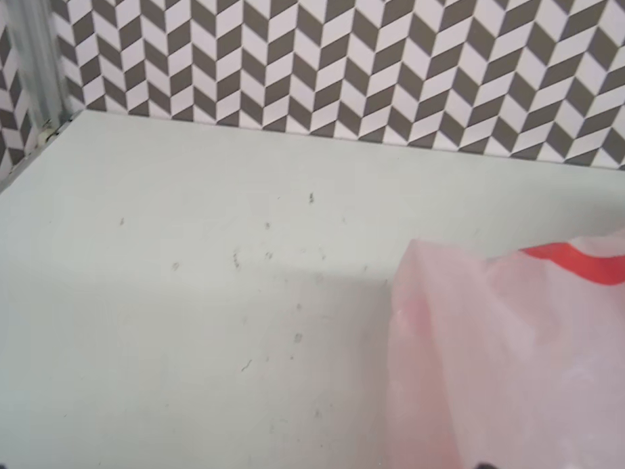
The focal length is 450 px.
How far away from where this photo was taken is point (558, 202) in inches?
15.88

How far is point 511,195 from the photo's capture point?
401 millimetres

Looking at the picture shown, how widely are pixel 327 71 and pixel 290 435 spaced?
1.080 ft

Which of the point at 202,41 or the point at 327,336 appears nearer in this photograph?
the point at 327,336

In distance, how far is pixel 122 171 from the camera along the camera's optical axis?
351 mm

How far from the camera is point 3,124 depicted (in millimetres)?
381

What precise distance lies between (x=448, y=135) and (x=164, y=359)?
1.177ft

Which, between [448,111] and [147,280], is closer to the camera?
[147,280]

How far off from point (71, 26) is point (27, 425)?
1.210 ft

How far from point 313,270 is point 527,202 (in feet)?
0.643

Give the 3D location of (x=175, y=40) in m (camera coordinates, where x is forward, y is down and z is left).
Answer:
(0.428, -0.179, 0.135)

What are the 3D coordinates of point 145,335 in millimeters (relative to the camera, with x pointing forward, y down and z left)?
(241, 53, 92)

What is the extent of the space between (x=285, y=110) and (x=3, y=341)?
1.086 ft

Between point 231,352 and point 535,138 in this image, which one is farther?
point 535,138

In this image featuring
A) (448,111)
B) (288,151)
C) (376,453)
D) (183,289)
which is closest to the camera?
(376,453)

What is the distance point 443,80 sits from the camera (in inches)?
17.91

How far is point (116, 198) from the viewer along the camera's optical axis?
325 mm

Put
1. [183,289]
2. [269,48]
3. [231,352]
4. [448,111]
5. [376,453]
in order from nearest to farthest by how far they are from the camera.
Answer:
1. [376,453]
2. [231,352]
3. [183,289]
4. [269,48]
5. [448,111]

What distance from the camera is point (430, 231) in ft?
1.149

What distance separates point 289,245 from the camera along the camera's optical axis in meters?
0.314

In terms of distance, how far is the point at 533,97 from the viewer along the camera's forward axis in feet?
1.526

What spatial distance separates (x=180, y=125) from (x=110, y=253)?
0.172 m

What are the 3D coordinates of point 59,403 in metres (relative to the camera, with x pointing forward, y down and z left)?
(0.205, 0.078, 0.124)
